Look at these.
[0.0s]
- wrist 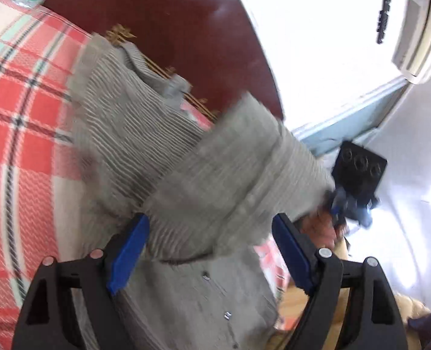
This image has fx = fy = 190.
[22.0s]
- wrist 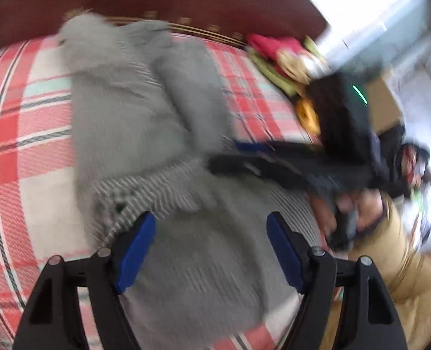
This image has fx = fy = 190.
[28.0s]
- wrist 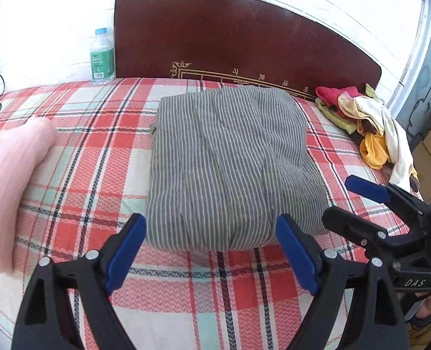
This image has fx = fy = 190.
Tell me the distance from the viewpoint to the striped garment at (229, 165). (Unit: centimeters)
17.6 cm.
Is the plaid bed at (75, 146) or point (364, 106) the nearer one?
The plaid bed at (75, 146).
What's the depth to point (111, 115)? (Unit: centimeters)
27.4 cm.
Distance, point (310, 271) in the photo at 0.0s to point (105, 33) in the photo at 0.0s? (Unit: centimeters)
38.7 cm.
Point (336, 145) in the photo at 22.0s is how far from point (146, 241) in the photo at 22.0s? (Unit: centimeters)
13.8 cm.
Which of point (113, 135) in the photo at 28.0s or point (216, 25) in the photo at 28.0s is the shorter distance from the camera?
Point (113, 135) in the photo at 28.0s.
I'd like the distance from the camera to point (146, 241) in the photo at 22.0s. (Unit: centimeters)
9.5 cm.
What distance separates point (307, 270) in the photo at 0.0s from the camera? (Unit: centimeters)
6.5 cm.
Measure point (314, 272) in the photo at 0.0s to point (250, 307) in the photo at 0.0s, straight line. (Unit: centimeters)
28.3 cm.
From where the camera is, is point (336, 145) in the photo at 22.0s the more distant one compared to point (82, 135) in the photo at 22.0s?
No.
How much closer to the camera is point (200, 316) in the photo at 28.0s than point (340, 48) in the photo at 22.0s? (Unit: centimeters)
39.6 cm.
